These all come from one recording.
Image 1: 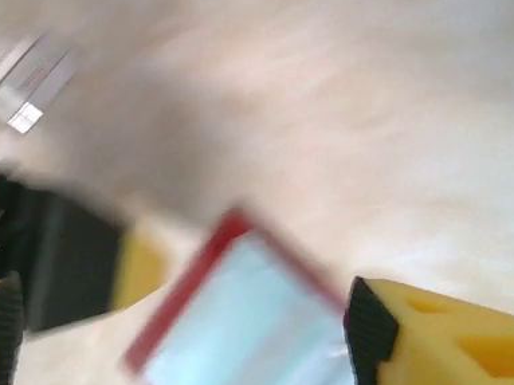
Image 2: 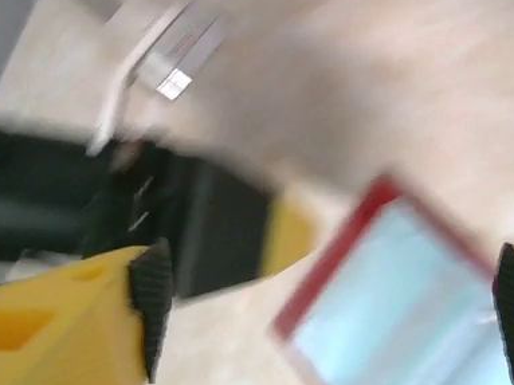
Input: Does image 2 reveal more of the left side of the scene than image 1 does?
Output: Yes
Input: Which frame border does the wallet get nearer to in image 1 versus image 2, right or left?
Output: Left
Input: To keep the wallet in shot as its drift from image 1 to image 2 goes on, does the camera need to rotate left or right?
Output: Right
